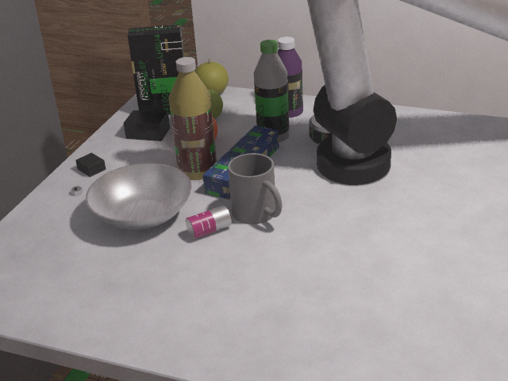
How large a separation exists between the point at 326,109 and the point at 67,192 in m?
0.445

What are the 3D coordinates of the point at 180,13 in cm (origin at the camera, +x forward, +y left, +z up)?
(405.9, 37.4, 90.3)

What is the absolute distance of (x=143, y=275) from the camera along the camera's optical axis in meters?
1.123

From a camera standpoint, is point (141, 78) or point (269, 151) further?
point (141, 78)

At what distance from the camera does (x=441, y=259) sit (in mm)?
1115

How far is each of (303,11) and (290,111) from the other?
35.4cm

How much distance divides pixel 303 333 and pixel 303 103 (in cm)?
63.5

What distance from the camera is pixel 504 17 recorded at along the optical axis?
1178 mm

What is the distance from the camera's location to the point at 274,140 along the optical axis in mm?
1373

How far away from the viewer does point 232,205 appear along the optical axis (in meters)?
1.215

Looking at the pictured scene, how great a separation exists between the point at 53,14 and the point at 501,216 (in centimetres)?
207.9

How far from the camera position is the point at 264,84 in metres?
1.354

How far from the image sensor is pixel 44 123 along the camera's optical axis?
1792 mm

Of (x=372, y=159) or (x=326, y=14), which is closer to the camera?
(x=326, y=14)

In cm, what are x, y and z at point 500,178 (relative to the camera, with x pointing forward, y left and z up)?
(127.9, -39.5, 2.0)

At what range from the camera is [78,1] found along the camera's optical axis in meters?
2.769

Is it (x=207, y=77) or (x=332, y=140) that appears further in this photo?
(x=207, y=77)
